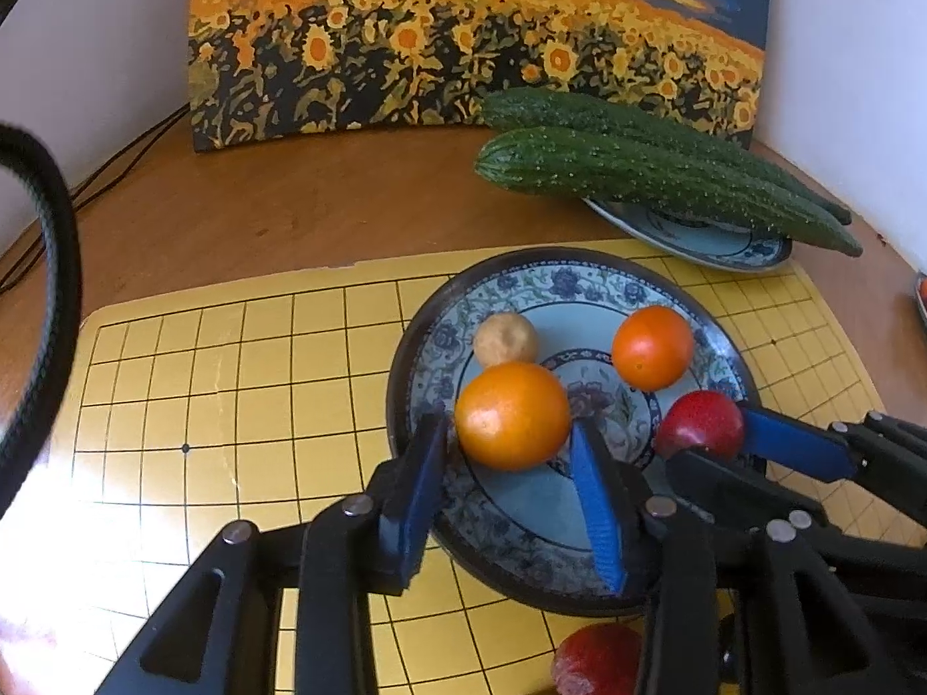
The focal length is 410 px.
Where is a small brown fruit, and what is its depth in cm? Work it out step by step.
Pixel: (506, 336)
Opposite edges: (472, 344), (536, 334)
Size in the image = sqrt((536 - 472)^2 + (344 - 334)^2) = 65 px
True size ≈ 2.2 cm
Distance from the camera = focal length * true size / size in the image = 410 * 2.2 / 65 = 13.9 cm
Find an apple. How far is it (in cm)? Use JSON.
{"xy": [698, 424], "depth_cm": 12.4}
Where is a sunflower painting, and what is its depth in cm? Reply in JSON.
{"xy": [482, 33], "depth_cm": 23.7}
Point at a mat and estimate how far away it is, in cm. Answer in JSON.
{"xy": [188, 399], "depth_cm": 12.6}
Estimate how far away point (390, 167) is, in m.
0.237
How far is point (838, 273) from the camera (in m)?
0.266
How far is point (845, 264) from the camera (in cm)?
27.8
